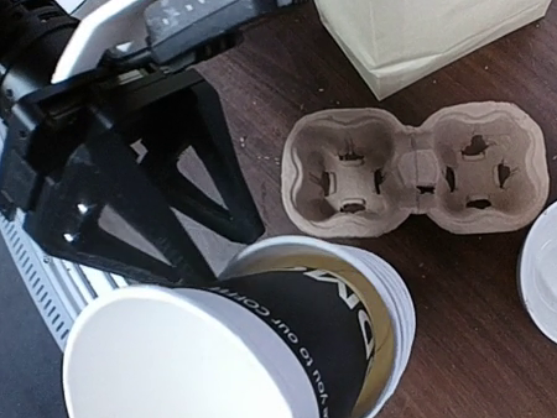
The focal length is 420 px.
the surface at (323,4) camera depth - 33.7 centimeters
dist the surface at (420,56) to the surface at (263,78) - 16.4 centimeters
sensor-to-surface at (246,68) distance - 42.0 centimeters
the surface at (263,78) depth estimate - 41.3 centimeters
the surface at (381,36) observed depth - 27.0 centimeters
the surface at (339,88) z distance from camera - 38.8 centimeters
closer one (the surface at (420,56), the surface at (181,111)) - the surface at (181,111)
